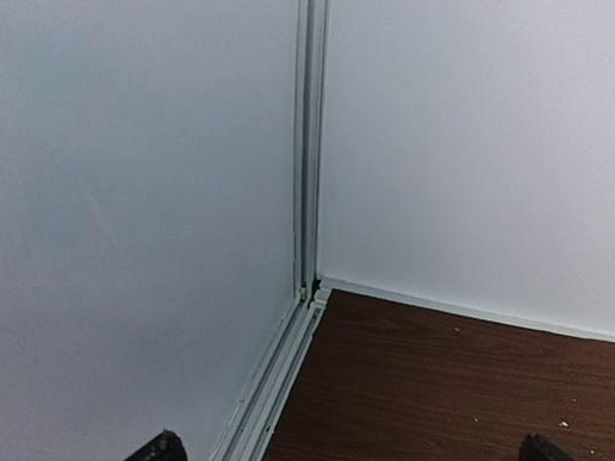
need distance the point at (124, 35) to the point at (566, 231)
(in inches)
Roughly 22.2 inches.
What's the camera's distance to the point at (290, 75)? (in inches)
It's roughly 18.2 inches from the lens.
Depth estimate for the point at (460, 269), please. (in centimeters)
The depth is 57.6 centimeters.
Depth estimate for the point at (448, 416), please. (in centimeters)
Approximately 43.1 centimeters.
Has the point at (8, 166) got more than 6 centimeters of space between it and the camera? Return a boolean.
true
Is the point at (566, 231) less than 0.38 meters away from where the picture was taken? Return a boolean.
false
